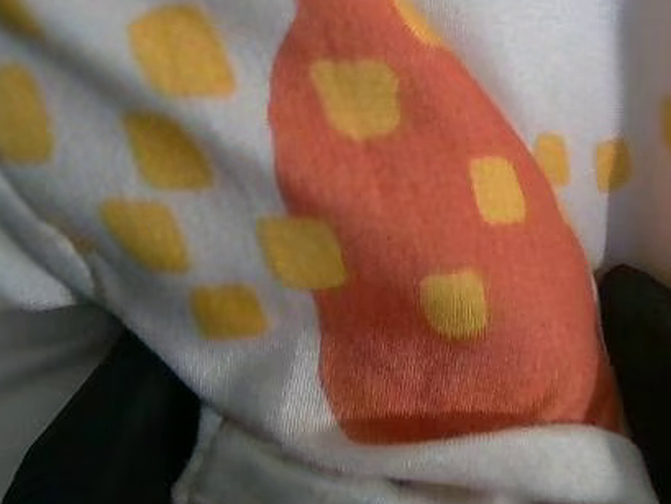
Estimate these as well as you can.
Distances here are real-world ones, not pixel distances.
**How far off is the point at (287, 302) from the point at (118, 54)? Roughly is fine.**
0.03 metres.

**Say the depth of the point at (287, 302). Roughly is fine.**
0.07 metres.

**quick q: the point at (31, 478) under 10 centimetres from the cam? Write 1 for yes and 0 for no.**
1

